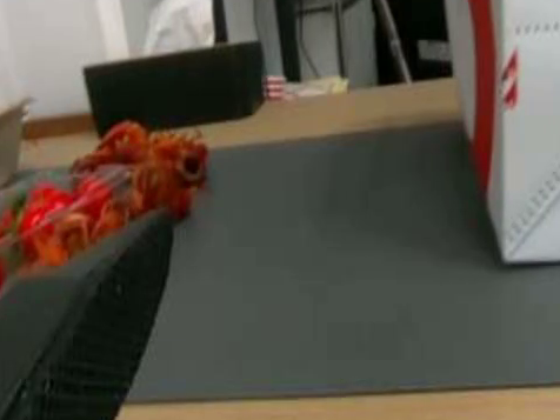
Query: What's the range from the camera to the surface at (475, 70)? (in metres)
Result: About 0.340 metres.
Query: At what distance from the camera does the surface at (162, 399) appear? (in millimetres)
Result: About 272 millimetres.
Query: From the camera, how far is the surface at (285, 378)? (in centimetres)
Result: About 26.5 centimetres.
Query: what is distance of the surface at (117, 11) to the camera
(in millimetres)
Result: About 922 millimetres.
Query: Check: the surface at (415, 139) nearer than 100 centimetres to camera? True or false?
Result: True.
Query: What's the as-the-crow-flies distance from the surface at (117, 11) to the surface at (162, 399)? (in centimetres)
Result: About 74.0 centimetres.
